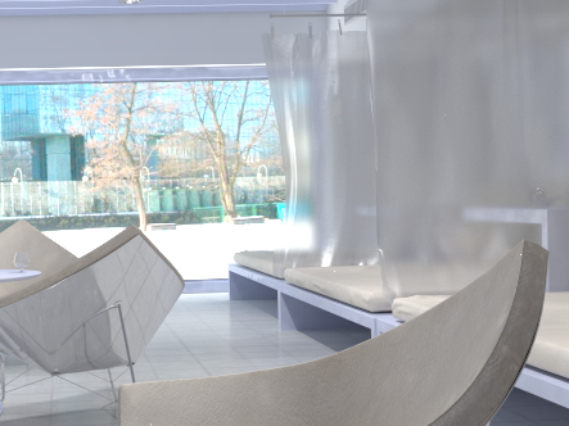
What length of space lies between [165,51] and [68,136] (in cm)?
206

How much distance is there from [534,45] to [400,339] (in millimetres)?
3210

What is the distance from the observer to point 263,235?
38.8 ft

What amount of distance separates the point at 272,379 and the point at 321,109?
5032 millimetres

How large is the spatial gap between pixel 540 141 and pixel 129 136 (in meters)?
6.94

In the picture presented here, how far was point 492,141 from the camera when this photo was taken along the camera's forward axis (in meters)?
5.14

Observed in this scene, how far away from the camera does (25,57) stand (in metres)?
9.62

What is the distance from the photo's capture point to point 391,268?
5.01 metres

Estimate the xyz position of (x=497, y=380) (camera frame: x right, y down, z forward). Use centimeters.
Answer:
(30, 24, 168)

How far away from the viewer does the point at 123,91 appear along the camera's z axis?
11.5 meters

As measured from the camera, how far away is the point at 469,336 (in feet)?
6.53

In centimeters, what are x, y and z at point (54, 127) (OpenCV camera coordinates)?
(-233, -87, 1141)

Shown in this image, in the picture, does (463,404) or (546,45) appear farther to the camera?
(546,45)

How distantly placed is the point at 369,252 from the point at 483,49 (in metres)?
2.42

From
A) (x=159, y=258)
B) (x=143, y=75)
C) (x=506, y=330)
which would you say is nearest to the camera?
(x=506, y=330)

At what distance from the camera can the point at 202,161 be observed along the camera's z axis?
11.7 metres

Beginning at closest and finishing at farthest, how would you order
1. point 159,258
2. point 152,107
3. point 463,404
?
1. point 463,404
2. point 159,258
3. point 152,107

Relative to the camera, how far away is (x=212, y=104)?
11.7 meters

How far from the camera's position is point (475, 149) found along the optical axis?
511 cm

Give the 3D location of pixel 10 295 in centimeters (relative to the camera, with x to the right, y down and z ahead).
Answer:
(-96, 29, 393)

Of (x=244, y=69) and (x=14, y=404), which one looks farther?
(x=244, y=69)

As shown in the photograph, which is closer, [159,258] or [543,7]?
[159,258]

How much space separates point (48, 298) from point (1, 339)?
29 centimetres
